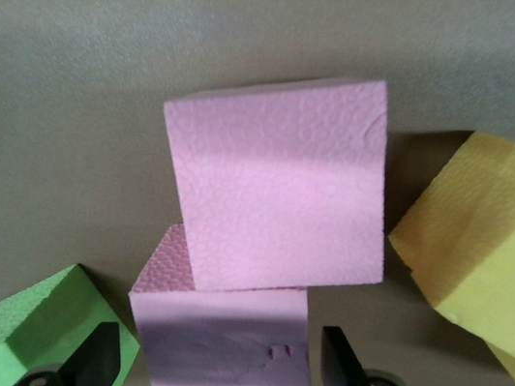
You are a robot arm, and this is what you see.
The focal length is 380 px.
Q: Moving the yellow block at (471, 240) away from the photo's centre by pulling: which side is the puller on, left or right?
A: right
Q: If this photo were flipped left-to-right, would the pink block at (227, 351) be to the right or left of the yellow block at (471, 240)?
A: right
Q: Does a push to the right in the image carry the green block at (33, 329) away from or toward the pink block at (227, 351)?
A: toward
